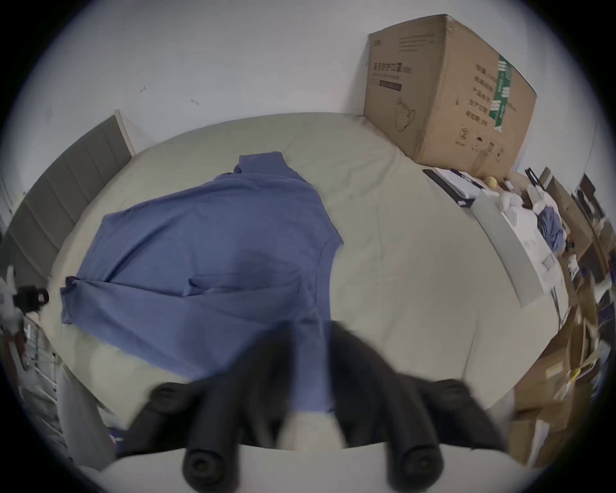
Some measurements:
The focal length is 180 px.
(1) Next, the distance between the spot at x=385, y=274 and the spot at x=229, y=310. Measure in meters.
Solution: approximately 0.201 m
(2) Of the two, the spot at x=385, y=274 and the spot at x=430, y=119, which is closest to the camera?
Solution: the spot at x=385, y=274
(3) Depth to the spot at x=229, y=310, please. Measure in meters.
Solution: approximately 0.182 m
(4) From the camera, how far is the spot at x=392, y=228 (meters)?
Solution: approximately 0.283 m
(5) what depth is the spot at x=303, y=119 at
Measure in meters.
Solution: approximately 0.687 m
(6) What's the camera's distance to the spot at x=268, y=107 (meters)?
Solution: approximately 0.763 m
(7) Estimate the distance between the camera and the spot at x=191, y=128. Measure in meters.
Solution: approximately 0.771 m
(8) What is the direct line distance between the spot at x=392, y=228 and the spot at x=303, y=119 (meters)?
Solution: approximately 0.691 m
